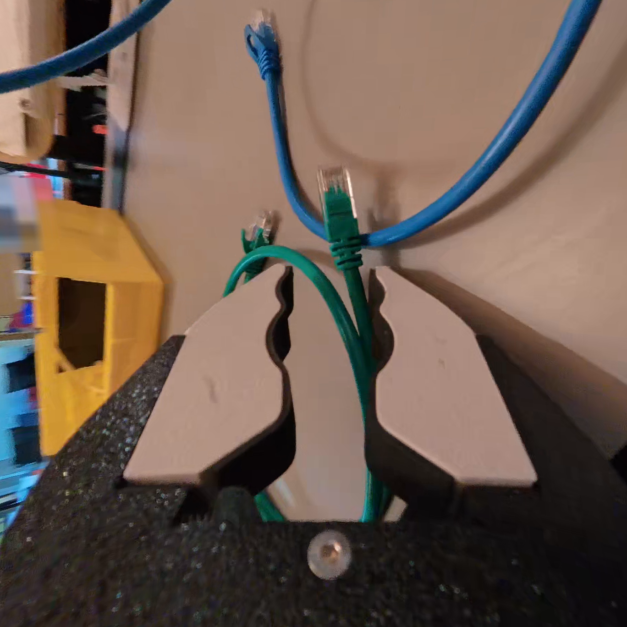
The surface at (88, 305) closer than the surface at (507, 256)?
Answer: No
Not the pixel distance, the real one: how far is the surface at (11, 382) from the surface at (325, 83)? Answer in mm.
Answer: About 4726 mm.
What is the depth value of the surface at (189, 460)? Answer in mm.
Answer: Estimated at 67 mm.
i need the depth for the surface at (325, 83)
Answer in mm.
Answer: The depth is 167 mm.
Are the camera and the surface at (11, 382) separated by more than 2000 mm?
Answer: Yes
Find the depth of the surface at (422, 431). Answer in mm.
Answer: Its depth is about 69 mm.
